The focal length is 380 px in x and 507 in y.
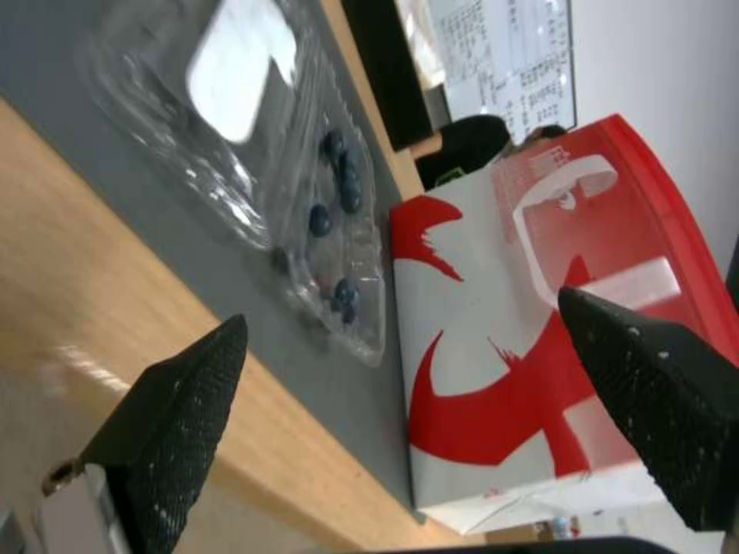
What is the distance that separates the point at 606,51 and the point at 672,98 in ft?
1.658

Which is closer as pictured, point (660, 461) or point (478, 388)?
point (660, 461)

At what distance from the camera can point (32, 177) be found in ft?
0.380

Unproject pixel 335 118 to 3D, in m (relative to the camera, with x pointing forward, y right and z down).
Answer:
(0.384, -0.034, -0.124)

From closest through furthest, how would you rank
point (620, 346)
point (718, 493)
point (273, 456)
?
point (718, 493)
point (620, 346)
point (273, 456)

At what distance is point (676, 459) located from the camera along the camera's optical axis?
7.5cm

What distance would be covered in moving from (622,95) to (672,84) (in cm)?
28.1

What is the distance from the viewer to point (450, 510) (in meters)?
0.359

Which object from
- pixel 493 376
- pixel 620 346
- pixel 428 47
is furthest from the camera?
pixel 428 47

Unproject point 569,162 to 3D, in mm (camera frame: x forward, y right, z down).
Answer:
(389, 210, -92)

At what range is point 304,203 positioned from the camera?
280mm

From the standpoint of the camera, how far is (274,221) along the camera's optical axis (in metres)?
0.237

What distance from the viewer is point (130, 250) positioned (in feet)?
0.462

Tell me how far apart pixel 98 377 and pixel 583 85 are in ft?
9.851

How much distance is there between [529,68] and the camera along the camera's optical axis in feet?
8.238

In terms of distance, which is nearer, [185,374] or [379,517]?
[185,374]

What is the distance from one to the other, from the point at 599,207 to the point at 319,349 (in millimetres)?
279

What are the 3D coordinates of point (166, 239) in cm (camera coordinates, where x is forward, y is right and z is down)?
(15.8, -8.5, -1.3)

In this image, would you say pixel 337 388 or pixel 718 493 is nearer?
pixel 718 493

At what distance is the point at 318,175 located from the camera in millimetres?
313

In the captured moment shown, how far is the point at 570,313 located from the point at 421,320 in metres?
0.299

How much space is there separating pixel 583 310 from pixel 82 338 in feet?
0.503

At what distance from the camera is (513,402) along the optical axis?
0.336 m
